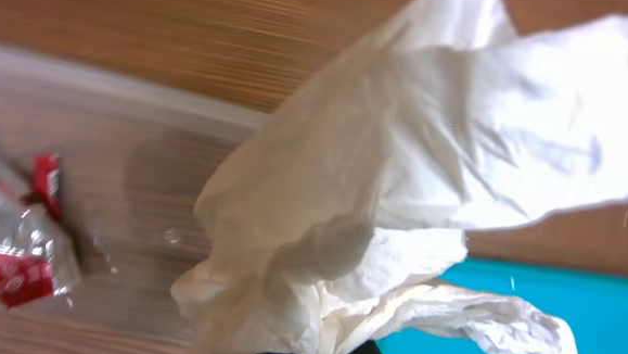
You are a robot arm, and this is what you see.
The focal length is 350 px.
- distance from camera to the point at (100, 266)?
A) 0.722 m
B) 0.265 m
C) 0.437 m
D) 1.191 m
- B) 0.265 m
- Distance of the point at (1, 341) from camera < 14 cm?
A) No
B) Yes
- A) No
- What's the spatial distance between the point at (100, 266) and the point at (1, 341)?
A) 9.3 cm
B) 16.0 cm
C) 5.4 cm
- A) 9.3 cm
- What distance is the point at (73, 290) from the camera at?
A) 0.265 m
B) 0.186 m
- A) 0.265 m
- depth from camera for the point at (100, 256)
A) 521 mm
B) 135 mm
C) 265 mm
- C) 265 mm
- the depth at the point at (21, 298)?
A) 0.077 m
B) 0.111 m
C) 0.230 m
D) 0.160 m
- C) 0.230 m
